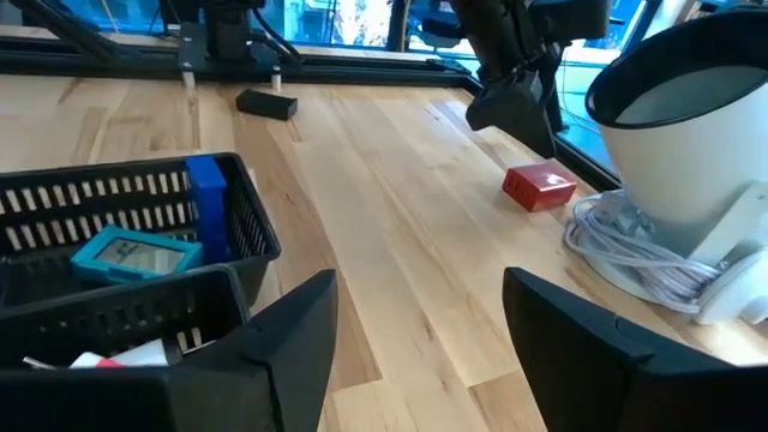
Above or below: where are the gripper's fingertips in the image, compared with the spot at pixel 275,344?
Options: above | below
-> above
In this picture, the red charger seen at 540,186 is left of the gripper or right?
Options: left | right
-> right
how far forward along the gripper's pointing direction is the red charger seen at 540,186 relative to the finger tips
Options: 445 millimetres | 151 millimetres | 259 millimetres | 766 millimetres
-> 259 millimetres
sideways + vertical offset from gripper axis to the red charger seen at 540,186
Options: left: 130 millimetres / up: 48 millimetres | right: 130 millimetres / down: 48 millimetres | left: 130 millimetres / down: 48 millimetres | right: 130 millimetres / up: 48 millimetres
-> right: 130 millimetres / down: 48 millimetres
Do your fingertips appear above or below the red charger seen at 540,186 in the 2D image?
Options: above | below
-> below
